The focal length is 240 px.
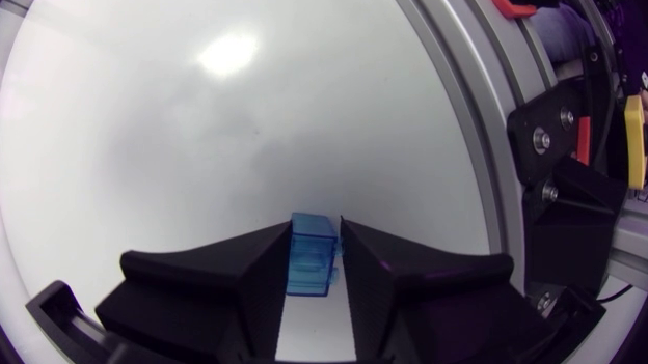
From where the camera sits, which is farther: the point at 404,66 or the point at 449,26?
the point at 404,66

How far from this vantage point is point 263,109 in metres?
0.12

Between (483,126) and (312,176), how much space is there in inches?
3.92

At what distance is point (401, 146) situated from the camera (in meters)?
0.12

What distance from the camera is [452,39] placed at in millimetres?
93

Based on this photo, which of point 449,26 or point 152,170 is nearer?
point 449,26

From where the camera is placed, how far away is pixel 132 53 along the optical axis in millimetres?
108

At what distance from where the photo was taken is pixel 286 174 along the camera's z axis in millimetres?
124

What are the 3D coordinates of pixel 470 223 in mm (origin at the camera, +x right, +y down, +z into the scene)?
(98, 29, 134)

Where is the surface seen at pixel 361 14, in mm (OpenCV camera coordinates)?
(24, -101, 115)

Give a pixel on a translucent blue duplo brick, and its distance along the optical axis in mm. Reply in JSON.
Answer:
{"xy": [313, 257], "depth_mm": 103}

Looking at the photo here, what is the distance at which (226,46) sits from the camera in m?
0.11

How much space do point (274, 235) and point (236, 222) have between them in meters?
0.06

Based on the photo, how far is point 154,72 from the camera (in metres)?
0.11

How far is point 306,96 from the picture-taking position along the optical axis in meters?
0.12

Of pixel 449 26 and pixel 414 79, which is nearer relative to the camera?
pixel 449 26

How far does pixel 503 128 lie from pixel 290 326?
171 mm

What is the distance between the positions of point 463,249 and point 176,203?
0.19 m
